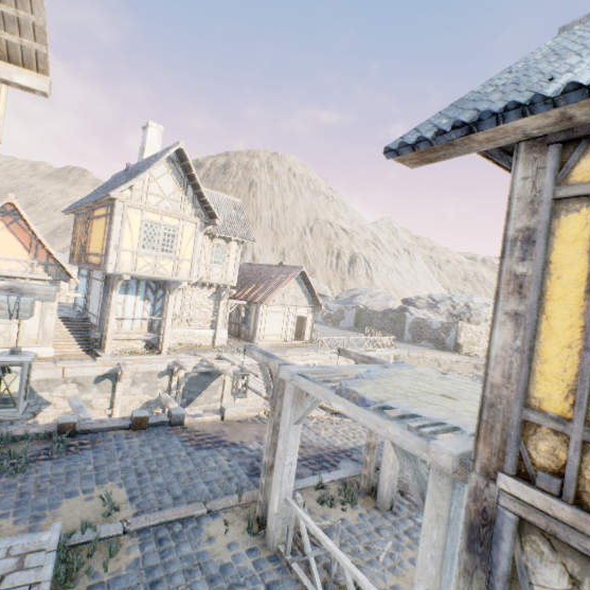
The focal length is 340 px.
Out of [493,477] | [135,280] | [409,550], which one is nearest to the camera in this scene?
[493,477]

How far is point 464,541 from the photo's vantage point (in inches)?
121

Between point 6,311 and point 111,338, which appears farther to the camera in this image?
point 111,338

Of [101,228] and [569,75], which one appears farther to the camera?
[101,228]

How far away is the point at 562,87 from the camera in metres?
2.41

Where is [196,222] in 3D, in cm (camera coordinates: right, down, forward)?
(-486, -355, 1633)

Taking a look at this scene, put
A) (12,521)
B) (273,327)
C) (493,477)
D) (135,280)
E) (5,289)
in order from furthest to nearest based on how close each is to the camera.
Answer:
(273,327), (135,280), (12,521), (5,289), (493,477)

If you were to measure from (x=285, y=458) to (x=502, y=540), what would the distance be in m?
3.44

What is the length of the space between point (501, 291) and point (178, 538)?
6095 millimetres

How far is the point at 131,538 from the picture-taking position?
215 inches

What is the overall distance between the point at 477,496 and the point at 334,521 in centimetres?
460

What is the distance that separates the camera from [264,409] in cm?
1142

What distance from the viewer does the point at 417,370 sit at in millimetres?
6644

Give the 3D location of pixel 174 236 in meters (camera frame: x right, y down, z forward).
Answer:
(-5.72, -2.76, 15.67)

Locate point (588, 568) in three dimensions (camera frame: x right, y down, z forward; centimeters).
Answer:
(198, 185, 242)

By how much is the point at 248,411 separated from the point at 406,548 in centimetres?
604

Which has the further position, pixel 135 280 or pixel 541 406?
pixel 135 280

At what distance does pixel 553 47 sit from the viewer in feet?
14.2

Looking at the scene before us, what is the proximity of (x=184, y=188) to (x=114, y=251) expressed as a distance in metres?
4.36

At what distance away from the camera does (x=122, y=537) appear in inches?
215

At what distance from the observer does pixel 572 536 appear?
2.47m

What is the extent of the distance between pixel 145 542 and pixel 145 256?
38.8ft

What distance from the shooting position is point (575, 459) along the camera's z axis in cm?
253
